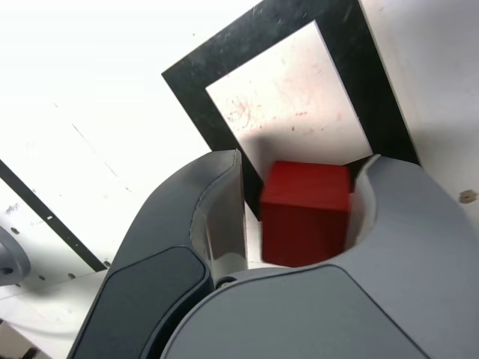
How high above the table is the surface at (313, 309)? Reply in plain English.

It's 11.0 centimetres up.

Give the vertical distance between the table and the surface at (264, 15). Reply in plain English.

Its height is 0.0 centimetres.

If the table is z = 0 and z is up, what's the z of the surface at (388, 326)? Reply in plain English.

Its height is 11.1 centimetres.

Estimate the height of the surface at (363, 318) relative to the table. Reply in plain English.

It's 11.0 centimetres up.

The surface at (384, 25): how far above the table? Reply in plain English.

It's 0.0 centimetres up.

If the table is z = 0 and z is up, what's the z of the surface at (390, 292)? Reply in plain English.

Its height is 10.4 centimetres.

